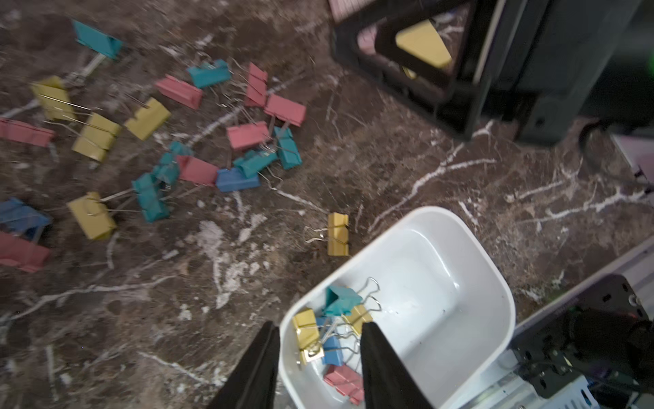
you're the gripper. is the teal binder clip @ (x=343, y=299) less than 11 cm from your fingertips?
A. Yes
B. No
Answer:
B. No
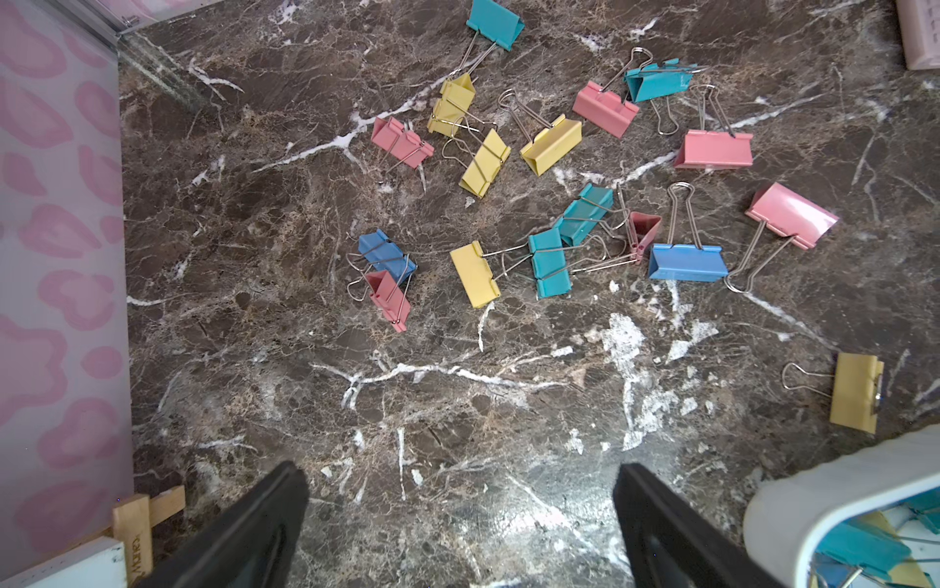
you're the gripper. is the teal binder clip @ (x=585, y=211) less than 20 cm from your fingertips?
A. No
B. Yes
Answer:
A. No
